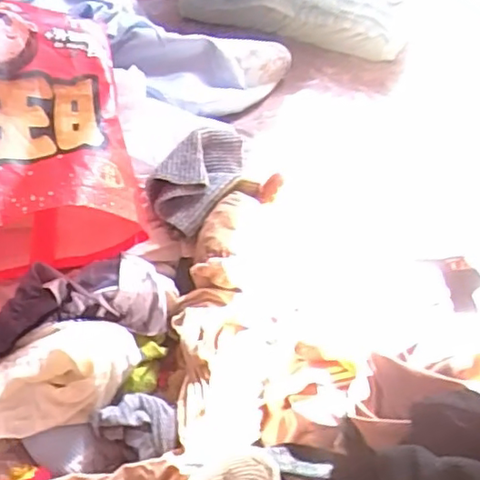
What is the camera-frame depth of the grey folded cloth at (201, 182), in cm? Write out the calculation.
Edge pixels: (234, 128), (160, 220)
Physical size across the line of sight ≈ 13.8 cm
Apparent size = √((234 - 160)² + (220 - 128)²) = 118 px
Focal length ≈ 590 px
Distance = focal length × physical size / apparent size = 590 × 13.8 / 118 = 69.0 cm
